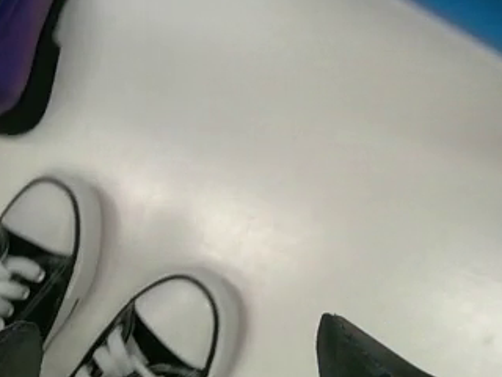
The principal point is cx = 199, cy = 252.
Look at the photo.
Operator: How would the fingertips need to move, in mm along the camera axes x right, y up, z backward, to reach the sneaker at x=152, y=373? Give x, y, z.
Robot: (-26, -61, -267)
